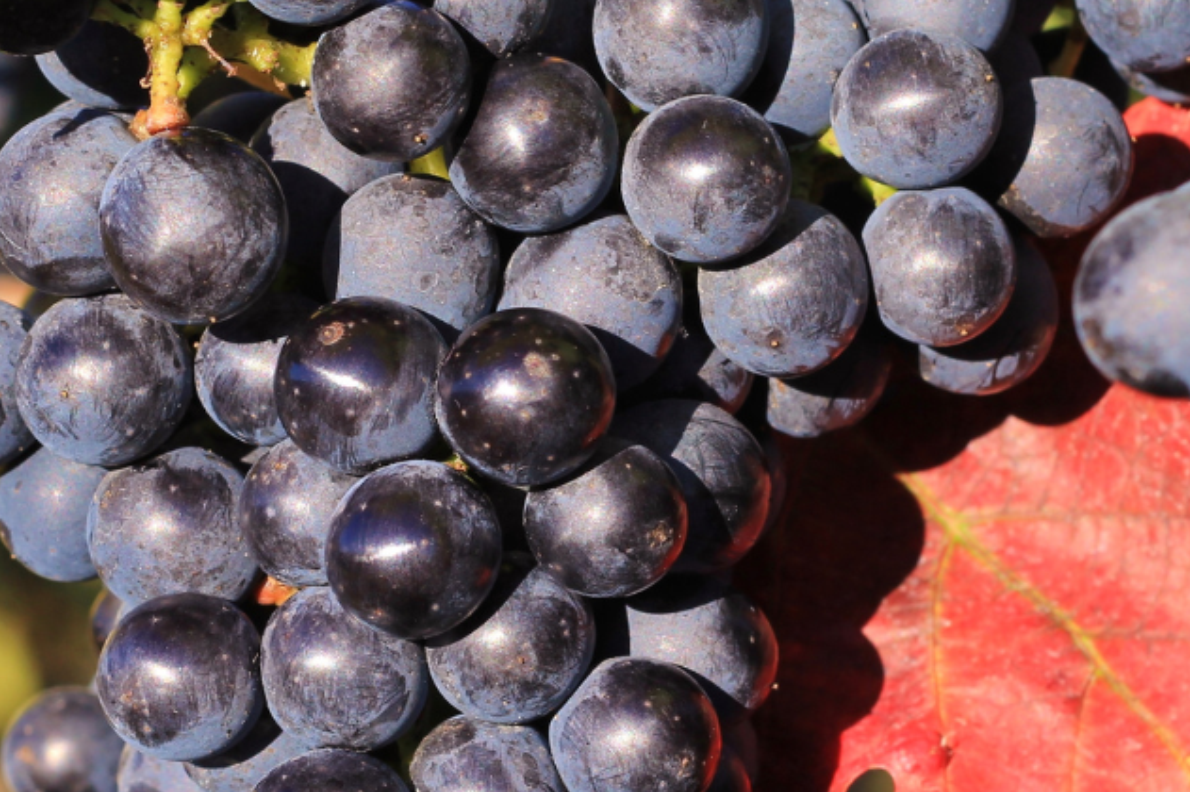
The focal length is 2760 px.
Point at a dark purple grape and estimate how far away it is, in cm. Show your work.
Location: (193, 225)
Edge pixels: (159, 134), (227, 317)
Apparent size = √((227 - 159)² + (317 - 134)²) = 195 px
True size ≈ 1.4 cm
Distance from the camera = focal length × true size / apparent size = 2760 × 1.4 / 195 = 19.8 cm
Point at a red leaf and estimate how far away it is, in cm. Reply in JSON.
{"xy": [1055, 706], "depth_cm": 23.3}
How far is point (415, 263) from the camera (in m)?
0.21
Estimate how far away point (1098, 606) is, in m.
0.23
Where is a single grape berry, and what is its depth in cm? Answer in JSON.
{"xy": [1175, 293], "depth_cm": 18.9}
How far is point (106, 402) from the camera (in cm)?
21.1
